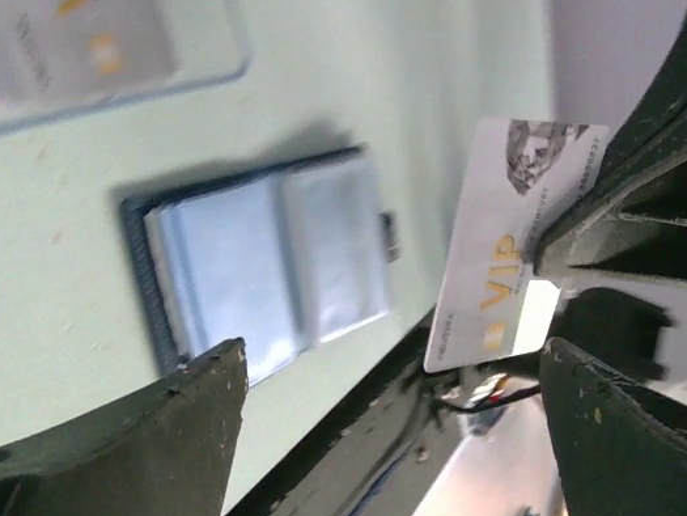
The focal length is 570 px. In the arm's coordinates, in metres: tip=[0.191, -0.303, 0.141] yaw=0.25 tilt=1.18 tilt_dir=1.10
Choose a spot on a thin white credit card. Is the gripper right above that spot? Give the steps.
Thin white credit card: pixel (534, 163)
Where the gripper would land: (105, 313)
Gap right in the image ≈ 0.045 m
Gap up in the image ≈ 0.052 m
Image right, in the arm's axes = (cos(yaw), sin(yaw)) = (cos(0.25), sin(0.25)) = (0.969, 0.247)
Image up, in the arm's axes = (-sin(yaw), cos(yaw)) = (-0.247, 0.969)
Move = gap right × image right + gap up × image up = 0.045 × (0.969, 0.247) + 0.052 × (-0.247, 0.969) = (0.031, 0.062) m
Target = tip + move = (0.191, -0.303) + (0.031, 0.062) = (0.222, -0.241) m
Length of the move = √(0.031² + 0.062²) = 0.069 m
Lined up (within 0.02 m)? 0.069 ≥ 0.02, so no
